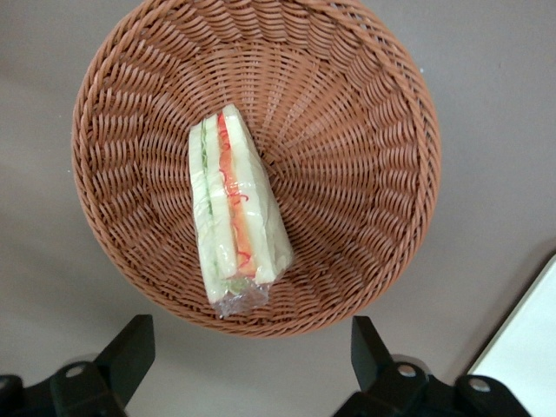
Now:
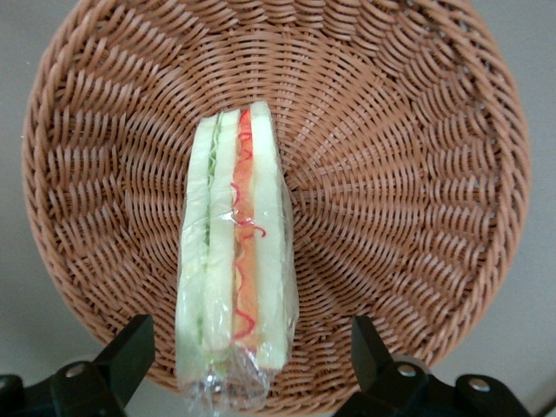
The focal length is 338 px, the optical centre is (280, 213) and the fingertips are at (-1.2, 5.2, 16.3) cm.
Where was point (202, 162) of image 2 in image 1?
[198, 159]
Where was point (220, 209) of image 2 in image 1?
[215, 189]
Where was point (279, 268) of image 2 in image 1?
[260, 218]
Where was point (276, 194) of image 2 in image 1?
[251, 169]
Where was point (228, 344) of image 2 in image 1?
[235, 272]
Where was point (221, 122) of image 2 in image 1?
[205, 127]
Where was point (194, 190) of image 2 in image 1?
[196, 180]
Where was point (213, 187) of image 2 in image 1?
[207, 175]
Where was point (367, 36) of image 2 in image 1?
[295, 36]
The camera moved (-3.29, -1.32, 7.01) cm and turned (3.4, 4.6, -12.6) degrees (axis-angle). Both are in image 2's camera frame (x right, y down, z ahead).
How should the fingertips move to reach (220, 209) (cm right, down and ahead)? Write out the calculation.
In image 1: (215, 189)
Lens distortion: small
Without the rotation = (215, 189) rotated by (-3.4, -4.6, 12.6) degrees = (192, 192)
Shift in x = 192 − 220 = -28 px
Pixels from centre = 192 − 280 = -88 px
Depth = (focal length × move right − pixels from centre × move ahead) ÷ shift = (338 × (-3.29) − (-88) × 7.01) ÷ (-28) = (-1112.02 − (-616.88)) ÷ (-28) = -495.14 ÷ (-28) = 17.7 cm
Right of the camera = (x − centre x) × depth ÷ focal length = (220 − 280) × 17.7 ÷ 338 = -3.1 cm
Down from the camera = (y − centre y) × depth ÷ focal length = (209 − 213) × 17.7 ÷ 338 = -0.2 cm
From the fingertips = (right, down, depth) − fingertips = (-3.1, -0.2, 17.7) − (-1.2, 5.2, 16.3) = (-1.9, -5.4, 1.4) cm
Would the fingertips close on that exact spot? no
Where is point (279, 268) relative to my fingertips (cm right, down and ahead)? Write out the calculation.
In image 1: (260, 218)
Lens distortion: small
Without the rotation = (260, 218) rotated by (-3.4, -4.6, 12.6) degrees = (230, 231)
Shift in x = 230 − 279 = -49 px
Pixels from centre = 230 − 280 = -50 px
Depth = (focal length × move right − pixels from centre × move ahead) ÷ shift = (338 × (-3.29) − (-50) × 7.01) ÷ (-49) = (-1112.02 − (-350.5)) ÷ (-49) = -761.52 ÷ (-49) = 15.5 cm
Right of the camera = (x − centre x) × depth ÷ focal length = (279 − 280) × 15.5 ÷ 338 = 0.0 cm
Down from the camera = (y − centre y) × depth ÷ focal length = (268 − 213) × 15.5 ÷ 338 = 2.5 cm
From the fingertips = (right, down, depth) − fingertips = (0.0, 2.5, 15.5) − (-1.2, 5.2, 16.3) = (1.2, -2.7, -0.8) cm
Would the fingertips close on that exact spot? no
